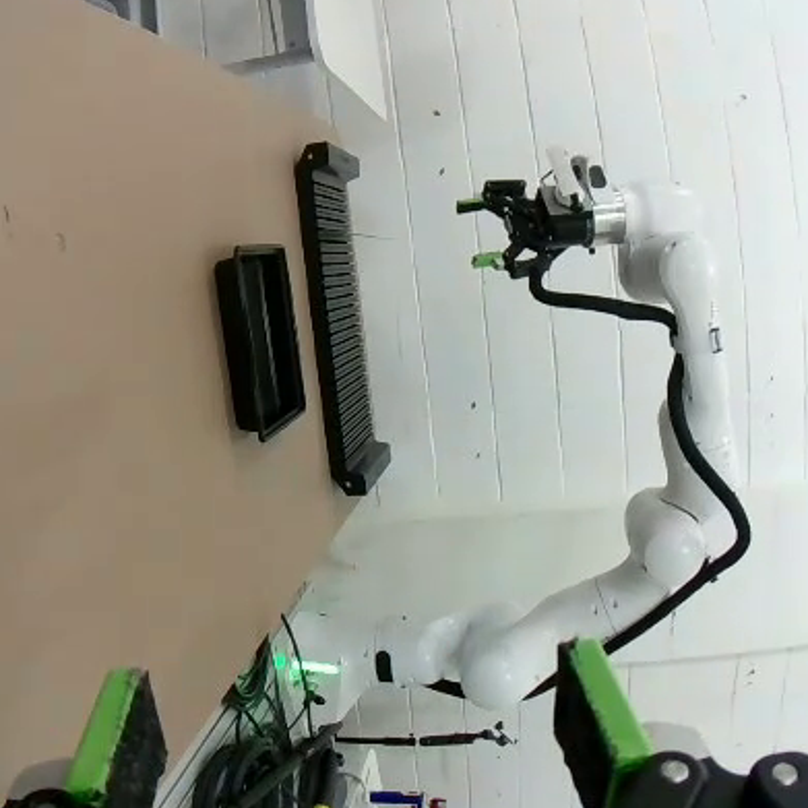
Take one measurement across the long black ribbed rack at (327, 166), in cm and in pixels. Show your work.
Actual size ≈ 47.8 cm
Edge pixels: (324, 142), (362, 491)
Size in pixels = √((362 − 324)² + (491 − 142)²) = 351 px
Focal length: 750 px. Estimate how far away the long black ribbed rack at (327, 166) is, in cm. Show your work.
Distance = focal length × actual size / size in pixels = 750 × 47.8 / 351 = 102.1 cm
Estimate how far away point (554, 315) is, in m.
2.03
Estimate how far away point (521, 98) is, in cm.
189.5
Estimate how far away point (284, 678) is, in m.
1.12
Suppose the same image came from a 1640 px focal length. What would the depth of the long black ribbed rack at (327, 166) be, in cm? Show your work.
Distance = focal length × actual size / size in pixels = 1640 × 47.8 / 351 = 223.3 cm
